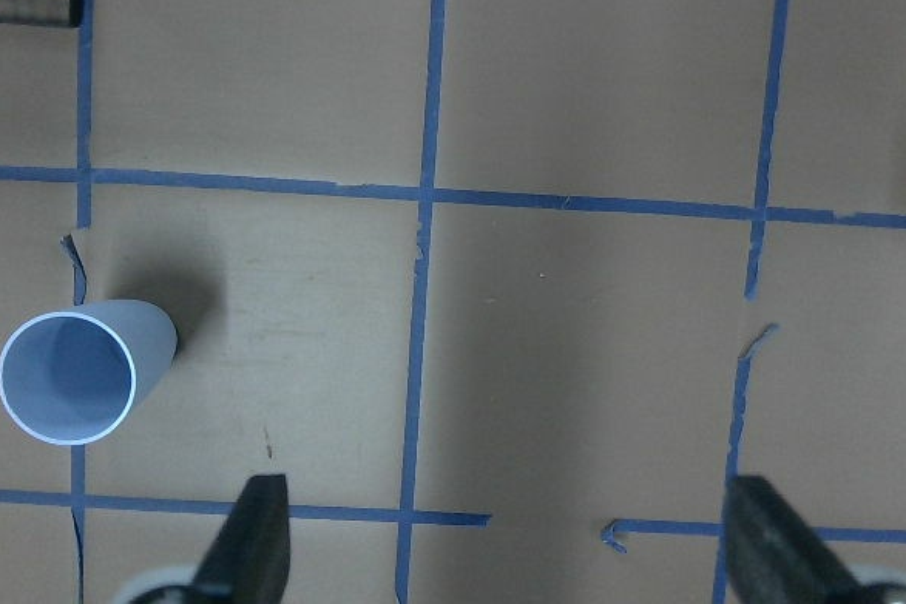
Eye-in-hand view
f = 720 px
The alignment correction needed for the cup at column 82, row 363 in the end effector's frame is 26 cm left and 6 cm down.
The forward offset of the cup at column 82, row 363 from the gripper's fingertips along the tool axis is 31 cm.
